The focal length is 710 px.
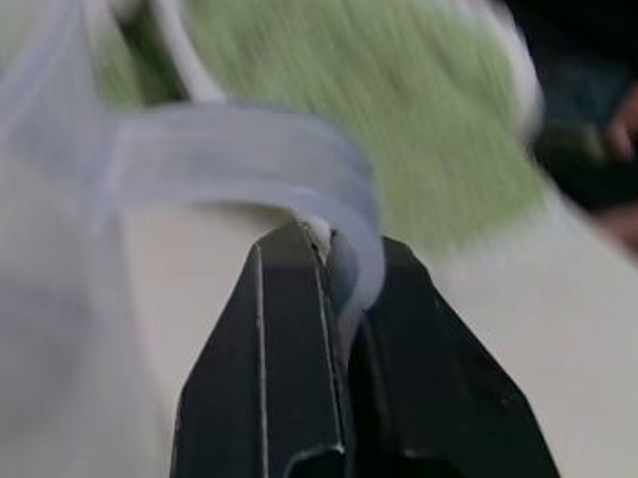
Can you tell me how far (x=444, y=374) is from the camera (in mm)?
68

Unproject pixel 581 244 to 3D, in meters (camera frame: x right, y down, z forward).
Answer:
(0.079, 0.001, 0.231)

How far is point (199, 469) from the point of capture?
0.196ft

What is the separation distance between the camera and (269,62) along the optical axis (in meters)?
0.190

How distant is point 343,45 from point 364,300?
13.9cm

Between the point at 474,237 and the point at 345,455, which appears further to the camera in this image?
the point at 474,237

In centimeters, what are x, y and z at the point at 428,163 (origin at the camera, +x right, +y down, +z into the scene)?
(3.0, -2.2, 20.7)

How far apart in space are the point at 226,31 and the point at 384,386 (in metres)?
0.144

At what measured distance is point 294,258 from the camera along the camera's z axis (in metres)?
0.079

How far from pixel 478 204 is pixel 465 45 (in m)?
0.049

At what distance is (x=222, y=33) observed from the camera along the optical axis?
0.189m

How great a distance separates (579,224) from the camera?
0.238m

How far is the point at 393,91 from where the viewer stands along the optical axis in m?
0.208

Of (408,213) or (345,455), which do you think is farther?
(408,213)

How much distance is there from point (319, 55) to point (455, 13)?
0.157ft

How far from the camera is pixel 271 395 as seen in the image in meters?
0.064

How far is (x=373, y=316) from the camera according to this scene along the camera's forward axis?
0.073 meters

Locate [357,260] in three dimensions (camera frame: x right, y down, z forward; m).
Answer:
(0.004, 0.002, 0.077)

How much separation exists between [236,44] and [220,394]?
141 millimetres

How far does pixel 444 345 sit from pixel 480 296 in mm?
140
